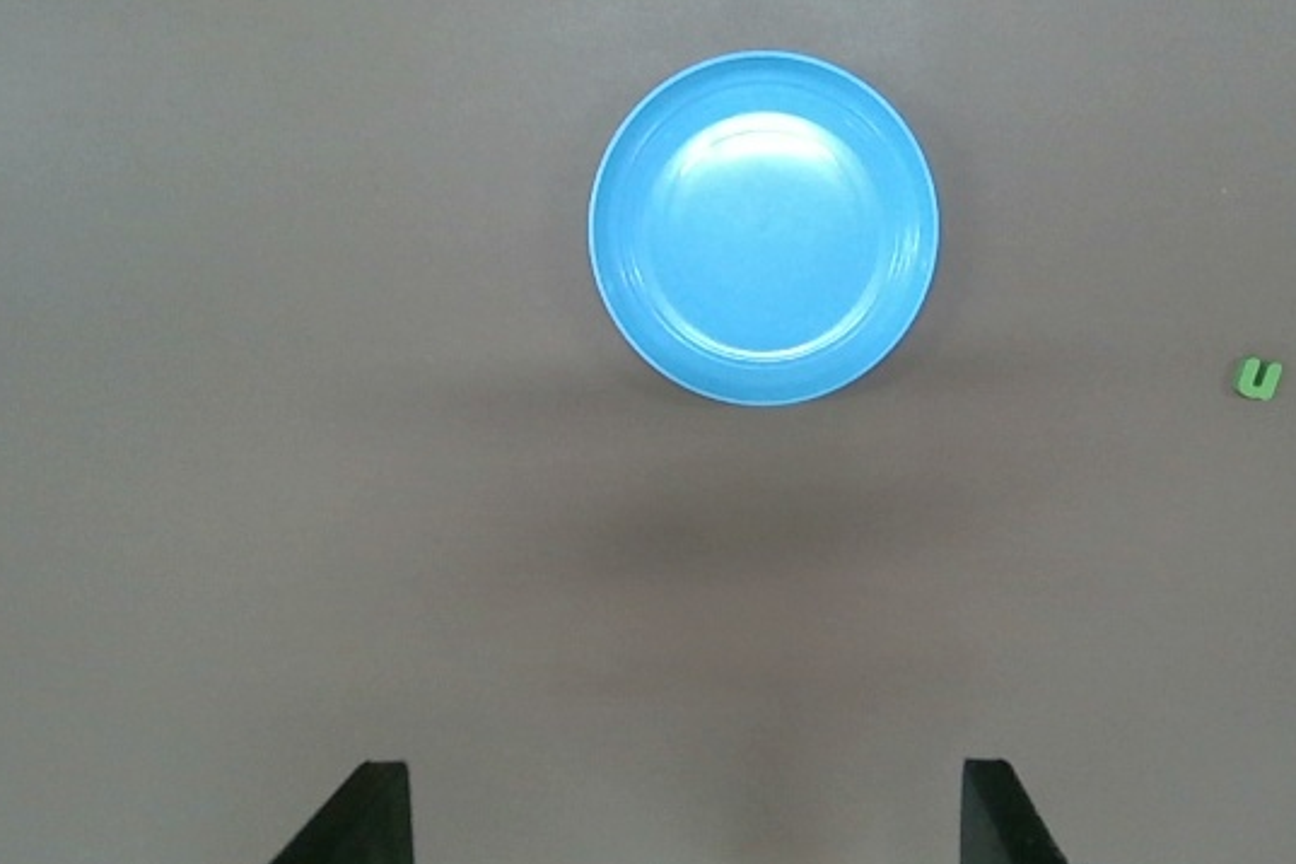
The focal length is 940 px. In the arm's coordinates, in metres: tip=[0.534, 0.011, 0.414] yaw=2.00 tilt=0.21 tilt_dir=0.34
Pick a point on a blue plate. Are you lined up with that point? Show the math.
Blue plate: at (761, 228)
Where the gripper would land: (743, 330)
Error right in the image ≈ 0.011 m
Error up in the image ≈ 0.060 m
Image right, in the arm's axes = (cos(yaw), sin(yaw)) = (cos(2.00), sin(2.00)) = (-0.416, 0.909)
Image up, in the arm's axes = (-sin(yaw), cos(yaw)) = (-0.909, -0.416)
Move = error right · image right + error up · image up = 0.011 · (-0.416, 0.909) + 0.060 · (-0.909, -0.416) = (-0.059, -0.015) m
Target = tip + move = (0.534, 0.011) + (-0.059, -0.015) = (0.475, -0.004) m
Distance to move = √((-0.059)² + (-0.015)²) = 0.061 m
Lined up (within 0.02 m)? 0.061 ≥ 0.02, so no
